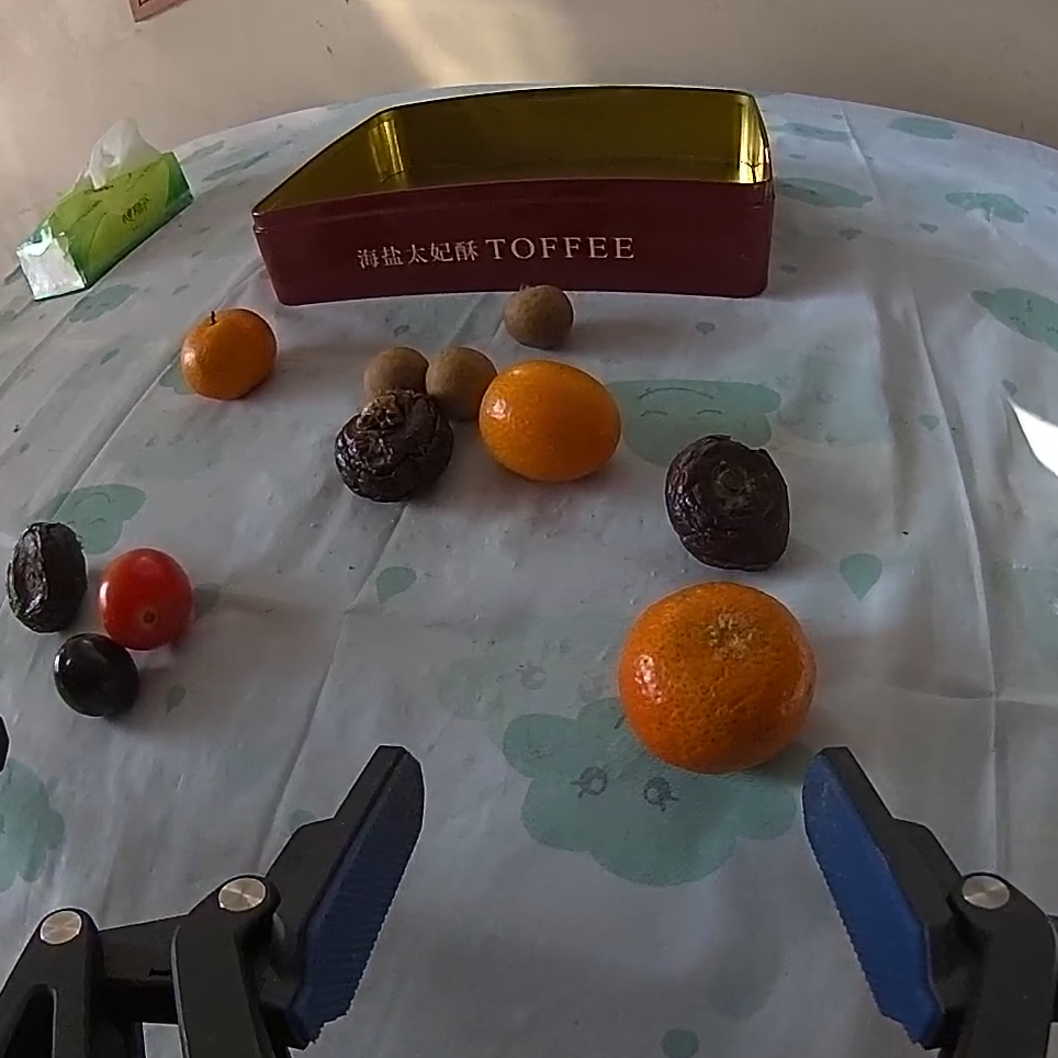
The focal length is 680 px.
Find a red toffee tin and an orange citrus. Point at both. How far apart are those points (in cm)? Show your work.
Red toffee tin: pixel (589, 190), depth ≈ 21.7 cm
Orange citrus: pixel (717, 671), depth ≈ 12.9 cm
Offset across the image ≈ 16.3 cm
Depth offset = 21.7 - 12.9 = 8.8 cm
Total distance = sqrt(offset across the image^2 + depth offset^2) = sqrt(16.3^2 + 8.8^2) = 18.5 cm
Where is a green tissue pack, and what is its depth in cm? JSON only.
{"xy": [132, 190], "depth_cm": 35.4}
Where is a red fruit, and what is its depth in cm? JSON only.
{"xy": [144, 586], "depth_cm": 15.6}
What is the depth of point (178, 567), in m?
0.168
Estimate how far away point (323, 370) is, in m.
0.244
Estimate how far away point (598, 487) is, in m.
0.197
